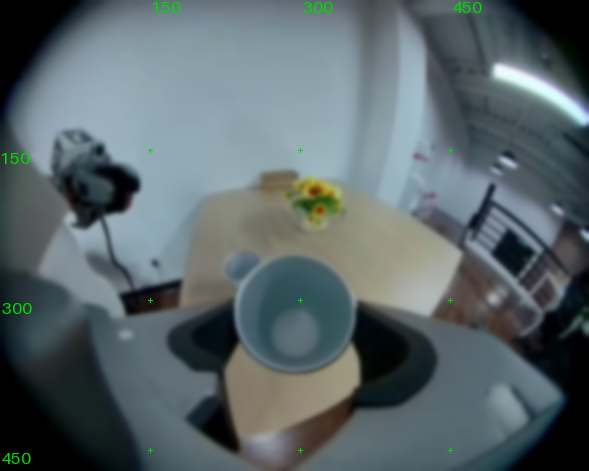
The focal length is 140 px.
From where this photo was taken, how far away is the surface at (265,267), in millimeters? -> 93
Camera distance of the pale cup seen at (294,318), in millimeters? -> 110
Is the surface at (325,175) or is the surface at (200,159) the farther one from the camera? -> surface at (325,175)
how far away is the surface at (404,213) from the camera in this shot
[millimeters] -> 648
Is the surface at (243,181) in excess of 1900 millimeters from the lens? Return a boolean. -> false
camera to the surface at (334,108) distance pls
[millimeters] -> 760
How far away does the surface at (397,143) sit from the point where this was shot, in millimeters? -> 851
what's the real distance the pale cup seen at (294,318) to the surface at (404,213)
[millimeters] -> 828
